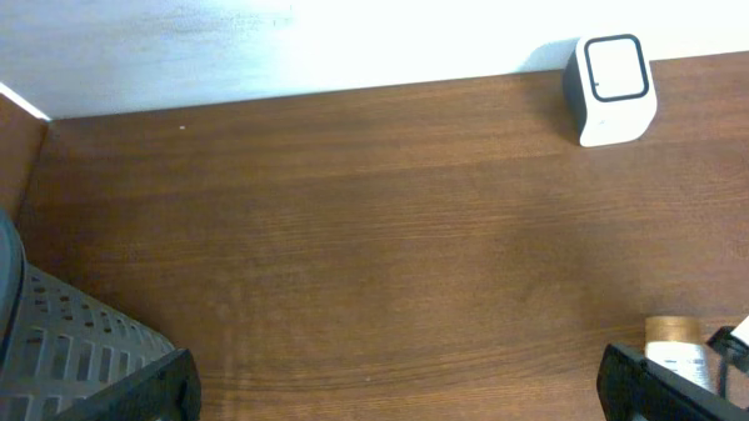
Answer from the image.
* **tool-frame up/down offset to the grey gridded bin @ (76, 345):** 5 inches down
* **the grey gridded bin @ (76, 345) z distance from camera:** 11 inches
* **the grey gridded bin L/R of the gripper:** Left
